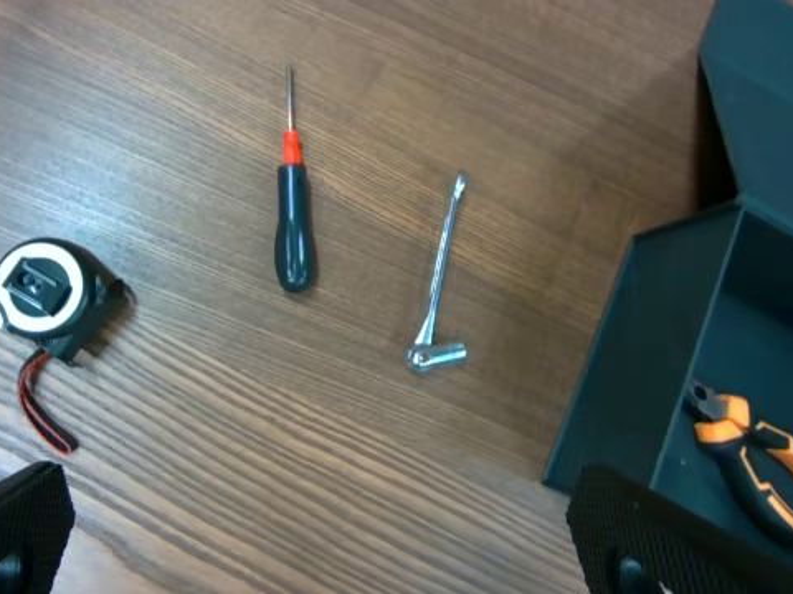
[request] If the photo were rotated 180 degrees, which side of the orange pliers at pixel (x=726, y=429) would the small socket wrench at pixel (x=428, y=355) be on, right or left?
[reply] Right.
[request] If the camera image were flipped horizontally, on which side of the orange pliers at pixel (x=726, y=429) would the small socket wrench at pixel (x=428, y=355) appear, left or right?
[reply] Right.
